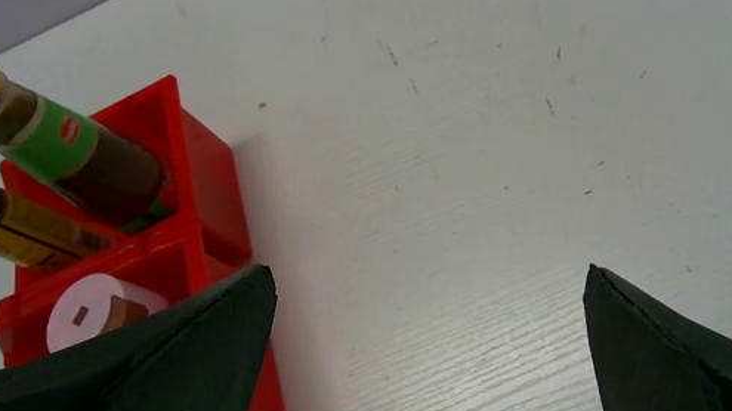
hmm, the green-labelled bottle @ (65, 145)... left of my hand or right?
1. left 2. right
1

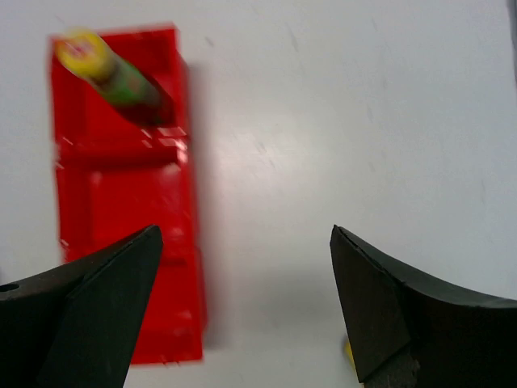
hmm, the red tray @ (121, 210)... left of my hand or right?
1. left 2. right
1

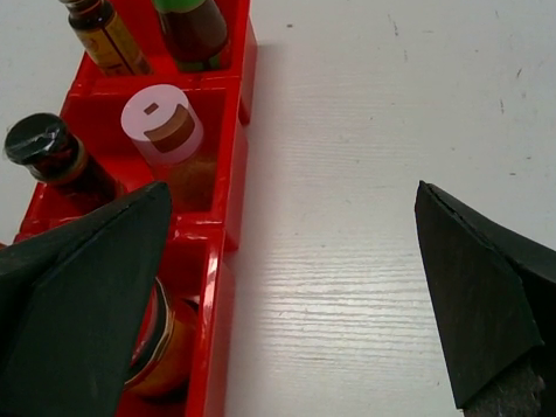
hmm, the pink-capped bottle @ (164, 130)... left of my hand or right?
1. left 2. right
1

